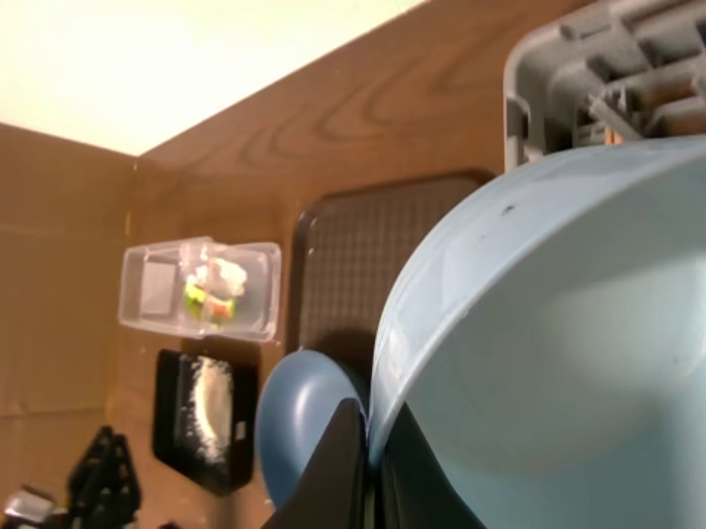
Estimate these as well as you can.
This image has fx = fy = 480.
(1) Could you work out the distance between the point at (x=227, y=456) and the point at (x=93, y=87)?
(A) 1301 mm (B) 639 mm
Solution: (B) 639 mm
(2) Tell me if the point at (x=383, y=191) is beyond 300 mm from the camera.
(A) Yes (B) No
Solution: (A) Yes
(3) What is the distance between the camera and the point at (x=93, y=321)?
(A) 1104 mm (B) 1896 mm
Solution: (A) 1104 mm
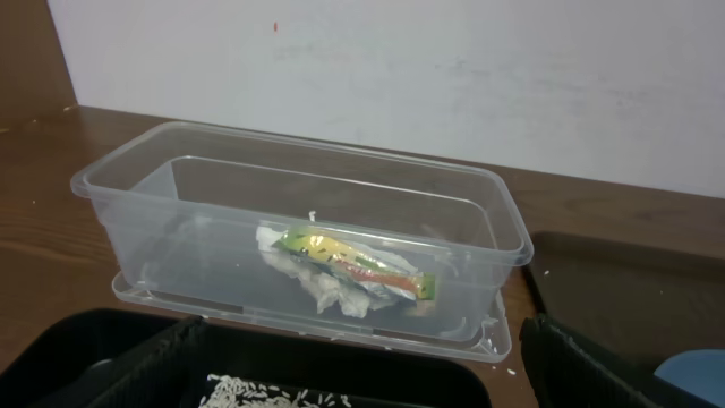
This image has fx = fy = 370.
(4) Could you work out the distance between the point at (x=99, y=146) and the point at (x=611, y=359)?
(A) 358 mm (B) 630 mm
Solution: (B) 630 mm
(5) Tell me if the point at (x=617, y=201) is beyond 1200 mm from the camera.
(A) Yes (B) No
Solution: (B) No
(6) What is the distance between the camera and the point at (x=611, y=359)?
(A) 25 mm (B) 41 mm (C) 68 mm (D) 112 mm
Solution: (C) 68 mm
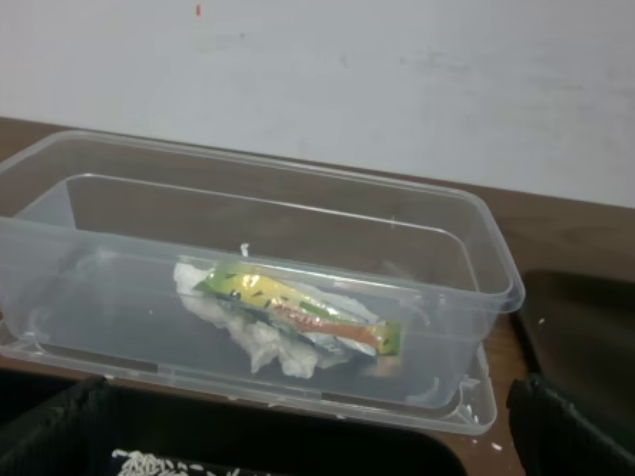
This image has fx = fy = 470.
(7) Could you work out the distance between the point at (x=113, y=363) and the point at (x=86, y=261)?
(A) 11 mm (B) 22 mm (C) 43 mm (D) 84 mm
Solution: (D) 84 mm
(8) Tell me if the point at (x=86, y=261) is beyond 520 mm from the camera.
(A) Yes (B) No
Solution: (B) No
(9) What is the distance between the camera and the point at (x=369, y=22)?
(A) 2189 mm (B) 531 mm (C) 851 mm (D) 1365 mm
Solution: (B) 531 mm
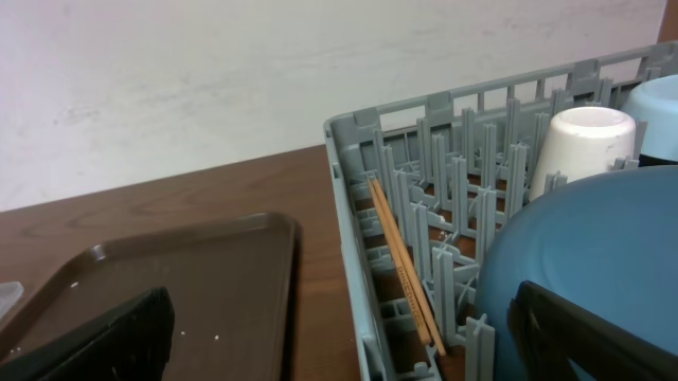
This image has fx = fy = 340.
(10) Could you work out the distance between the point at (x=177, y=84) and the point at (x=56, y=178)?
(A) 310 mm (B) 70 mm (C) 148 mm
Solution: (A) 310 mm
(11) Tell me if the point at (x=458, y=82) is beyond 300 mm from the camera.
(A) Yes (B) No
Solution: (A) Yes
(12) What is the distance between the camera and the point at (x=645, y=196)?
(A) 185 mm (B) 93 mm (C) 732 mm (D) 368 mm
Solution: (A) 185 mm
